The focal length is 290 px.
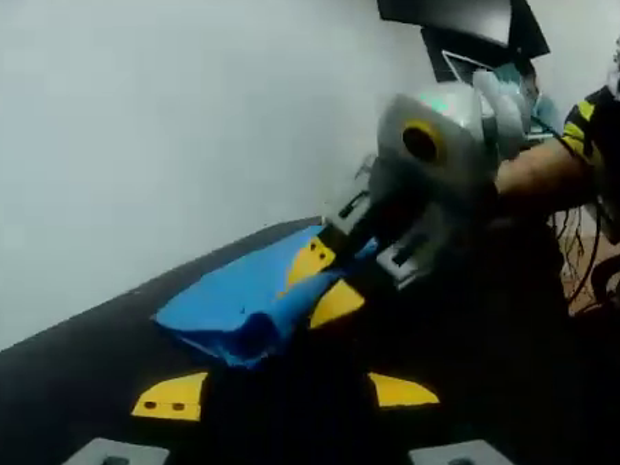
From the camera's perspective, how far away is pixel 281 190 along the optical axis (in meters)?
0.94

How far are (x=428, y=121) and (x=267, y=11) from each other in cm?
121.0

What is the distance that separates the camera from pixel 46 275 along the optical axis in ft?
1.32

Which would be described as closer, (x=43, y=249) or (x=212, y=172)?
(x=43, y=249)

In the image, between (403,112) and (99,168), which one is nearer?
(403,112)

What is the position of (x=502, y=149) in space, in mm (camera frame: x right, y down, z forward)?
(112, -49, 137)

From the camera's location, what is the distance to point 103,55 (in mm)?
495

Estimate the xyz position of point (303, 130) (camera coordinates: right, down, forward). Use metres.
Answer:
(-0.023, -0.383, 1.041)

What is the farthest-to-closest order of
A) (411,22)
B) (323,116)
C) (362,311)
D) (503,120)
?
(323,116) > (411,22) > (362,311) > (503,120)

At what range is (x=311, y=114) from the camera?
1.09 meters

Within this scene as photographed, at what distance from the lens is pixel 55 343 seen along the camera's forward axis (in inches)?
11.38

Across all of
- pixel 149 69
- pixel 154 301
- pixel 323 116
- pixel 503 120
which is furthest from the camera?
pixel 323 116

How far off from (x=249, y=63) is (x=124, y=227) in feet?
2.23

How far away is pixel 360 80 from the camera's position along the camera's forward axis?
57.08 inches

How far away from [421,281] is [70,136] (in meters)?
0.70

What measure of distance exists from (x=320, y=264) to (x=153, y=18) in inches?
35.51

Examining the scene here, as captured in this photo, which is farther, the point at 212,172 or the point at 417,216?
the point at 212,172

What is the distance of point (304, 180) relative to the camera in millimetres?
1024

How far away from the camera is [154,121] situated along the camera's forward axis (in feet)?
2.02

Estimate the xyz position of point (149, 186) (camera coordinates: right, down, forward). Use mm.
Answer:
(-376, -113, 604)

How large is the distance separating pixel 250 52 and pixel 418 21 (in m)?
0.61

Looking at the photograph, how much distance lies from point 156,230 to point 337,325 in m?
0.59

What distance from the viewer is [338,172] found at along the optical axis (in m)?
1.19
